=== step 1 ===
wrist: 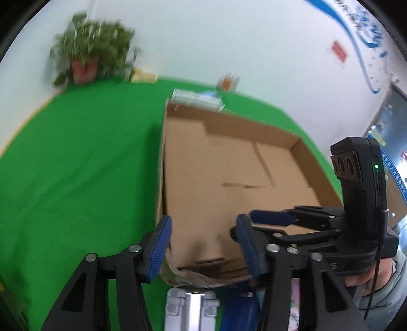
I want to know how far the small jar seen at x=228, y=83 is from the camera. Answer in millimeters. about 812 mm
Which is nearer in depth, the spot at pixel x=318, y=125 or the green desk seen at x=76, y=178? the green desk seen at x=76, y=178
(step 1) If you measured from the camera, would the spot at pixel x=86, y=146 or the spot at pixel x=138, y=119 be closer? the spot at pixel x=86, y=146
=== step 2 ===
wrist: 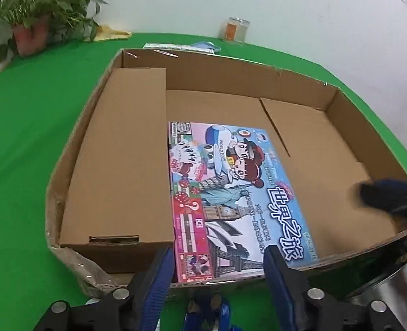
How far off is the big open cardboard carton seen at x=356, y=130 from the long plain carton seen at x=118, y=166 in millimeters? about 422 mm
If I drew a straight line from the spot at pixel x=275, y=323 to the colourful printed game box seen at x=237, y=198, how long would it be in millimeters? about 139 mm
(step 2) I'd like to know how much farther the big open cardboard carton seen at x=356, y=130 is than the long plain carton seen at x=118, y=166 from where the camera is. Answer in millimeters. about 172 mm
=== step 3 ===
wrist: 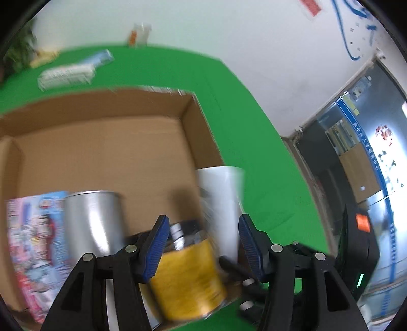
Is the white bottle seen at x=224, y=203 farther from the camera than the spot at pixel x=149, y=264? yes
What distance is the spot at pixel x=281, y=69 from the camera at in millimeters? about 865 mm
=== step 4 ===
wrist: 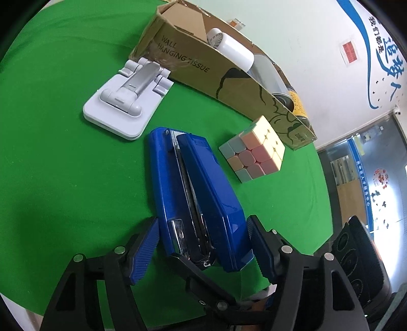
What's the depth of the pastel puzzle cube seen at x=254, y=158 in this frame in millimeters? about 186 mm
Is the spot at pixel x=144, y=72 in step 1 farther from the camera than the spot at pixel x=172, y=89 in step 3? yes
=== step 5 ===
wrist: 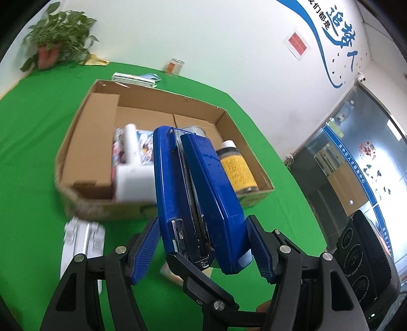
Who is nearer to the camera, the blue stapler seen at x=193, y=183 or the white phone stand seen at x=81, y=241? the blue stapler
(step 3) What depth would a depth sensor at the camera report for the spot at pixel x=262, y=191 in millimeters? about 364 mm
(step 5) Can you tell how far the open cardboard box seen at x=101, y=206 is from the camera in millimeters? about 171 mm
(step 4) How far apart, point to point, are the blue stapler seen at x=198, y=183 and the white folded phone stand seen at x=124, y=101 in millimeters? about 110 mm
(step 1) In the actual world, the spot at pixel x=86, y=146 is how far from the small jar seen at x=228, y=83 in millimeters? about 845 mm
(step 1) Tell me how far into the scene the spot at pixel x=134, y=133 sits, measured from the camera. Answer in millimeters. about 318 mm
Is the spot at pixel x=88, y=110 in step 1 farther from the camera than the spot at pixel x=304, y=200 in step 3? no
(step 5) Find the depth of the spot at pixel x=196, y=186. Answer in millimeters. about 131 mm
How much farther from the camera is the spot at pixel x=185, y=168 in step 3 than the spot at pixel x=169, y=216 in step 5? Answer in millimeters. 166 mm
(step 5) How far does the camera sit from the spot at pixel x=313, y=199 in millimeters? about 2156 mm
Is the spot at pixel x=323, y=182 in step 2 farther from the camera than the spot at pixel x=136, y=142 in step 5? yes
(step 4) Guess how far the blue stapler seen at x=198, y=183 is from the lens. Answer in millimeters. about 129 mm
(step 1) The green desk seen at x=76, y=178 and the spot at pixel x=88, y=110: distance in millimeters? about 262 mm
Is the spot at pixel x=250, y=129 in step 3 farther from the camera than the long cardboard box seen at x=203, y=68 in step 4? yes
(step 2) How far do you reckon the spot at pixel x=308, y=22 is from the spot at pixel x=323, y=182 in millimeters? about 885 mm
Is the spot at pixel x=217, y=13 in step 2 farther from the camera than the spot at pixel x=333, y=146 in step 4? no
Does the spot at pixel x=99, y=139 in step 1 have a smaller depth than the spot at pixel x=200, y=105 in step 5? yes
